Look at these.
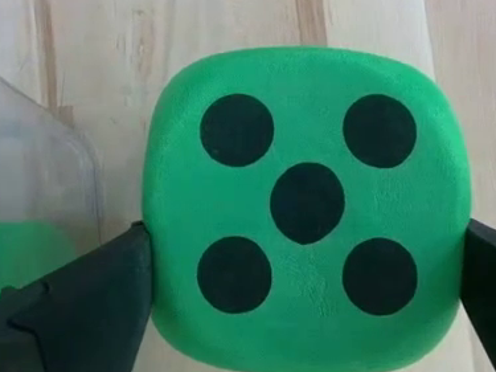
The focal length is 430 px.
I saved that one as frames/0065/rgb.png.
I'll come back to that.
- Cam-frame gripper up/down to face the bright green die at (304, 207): Up
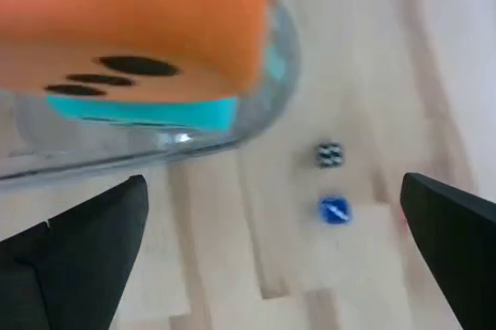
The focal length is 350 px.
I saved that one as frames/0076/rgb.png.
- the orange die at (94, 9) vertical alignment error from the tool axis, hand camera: Up: 6 cm
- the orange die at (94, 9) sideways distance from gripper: Left: 3 cm
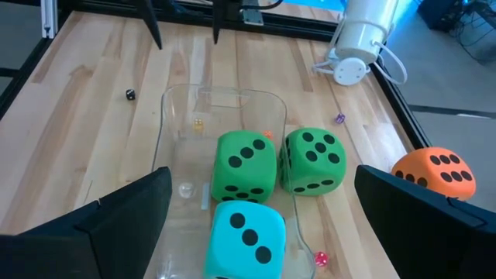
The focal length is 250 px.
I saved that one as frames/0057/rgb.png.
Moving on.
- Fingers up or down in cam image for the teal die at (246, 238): Down
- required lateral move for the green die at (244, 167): Left
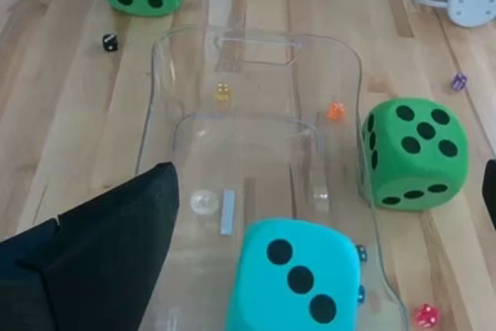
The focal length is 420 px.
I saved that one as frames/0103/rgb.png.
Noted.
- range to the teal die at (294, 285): 26 cm
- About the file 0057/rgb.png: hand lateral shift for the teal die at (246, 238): Left: 1 cm
